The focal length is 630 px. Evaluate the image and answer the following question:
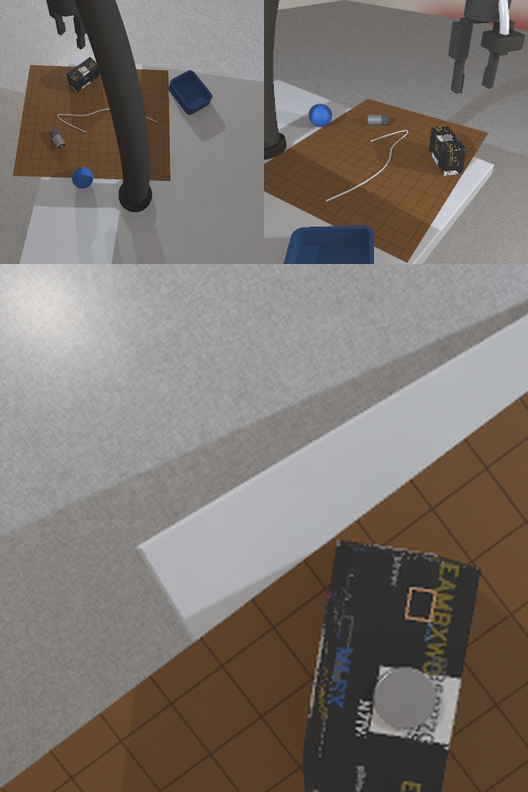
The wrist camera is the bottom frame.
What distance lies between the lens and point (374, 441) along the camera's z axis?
0.828ft

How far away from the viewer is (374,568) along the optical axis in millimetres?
193

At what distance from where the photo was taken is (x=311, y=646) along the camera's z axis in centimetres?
25.6

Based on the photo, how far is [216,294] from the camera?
34.31 inches

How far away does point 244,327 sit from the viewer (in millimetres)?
872

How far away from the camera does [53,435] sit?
34.82 inches

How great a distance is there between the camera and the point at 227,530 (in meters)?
0.255
